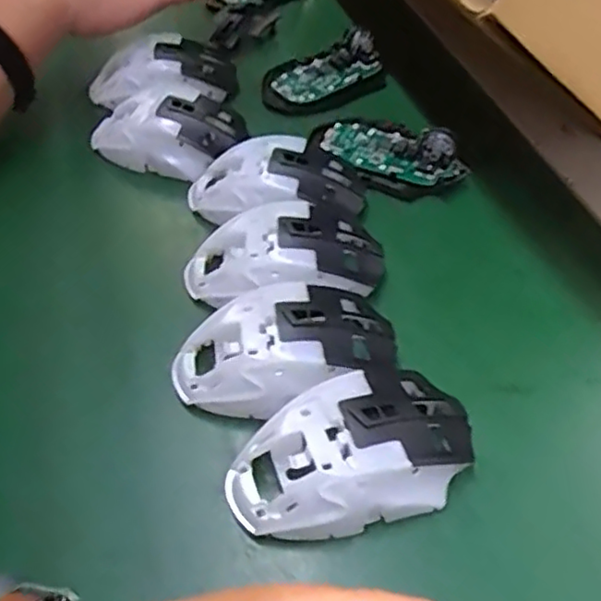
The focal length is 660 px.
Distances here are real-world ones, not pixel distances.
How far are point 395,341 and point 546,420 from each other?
0.282ft

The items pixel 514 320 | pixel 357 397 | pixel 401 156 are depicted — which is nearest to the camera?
pixel 357 397

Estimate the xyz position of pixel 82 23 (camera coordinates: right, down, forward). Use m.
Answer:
(-0.151, -0.192, 0.454)

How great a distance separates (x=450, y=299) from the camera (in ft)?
1.243

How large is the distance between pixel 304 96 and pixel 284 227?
0.583 ft

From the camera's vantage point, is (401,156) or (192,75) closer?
(401,156)

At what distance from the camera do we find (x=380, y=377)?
314mm

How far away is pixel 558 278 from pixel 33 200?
0.357 metres

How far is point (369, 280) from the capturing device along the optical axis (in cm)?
37.6

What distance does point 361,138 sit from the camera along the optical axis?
46.9 cm

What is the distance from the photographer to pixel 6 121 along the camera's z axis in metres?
0.462

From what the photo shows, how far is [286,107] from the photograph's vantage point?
1.648 ft

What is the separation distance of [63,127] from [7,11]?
0.082 m

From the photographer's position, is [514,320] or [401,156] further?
[401,156]

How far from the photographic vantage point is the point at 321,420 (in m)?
0.295

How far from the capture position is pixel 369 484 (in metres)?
0.281

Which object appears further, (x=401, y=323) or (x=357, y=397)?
(x=401, y=323)

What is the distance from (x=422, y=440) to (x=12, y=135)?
354 mm

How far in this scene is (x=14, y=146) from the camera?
461 millimetres

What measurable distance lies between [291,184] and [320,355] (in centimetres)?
13.0

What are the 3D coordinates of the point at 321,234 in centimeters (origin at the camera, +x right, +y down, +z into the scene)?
(1.2, -3.8, 37.2)

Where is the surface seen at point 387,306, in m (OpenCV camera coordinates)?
(0.049, 0.003, 0.374)

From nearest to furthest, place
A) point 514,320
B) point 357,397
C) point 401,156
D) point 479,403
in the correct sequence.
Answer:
point 357,397 < point 479,403 < point 514,320 < point 401,156
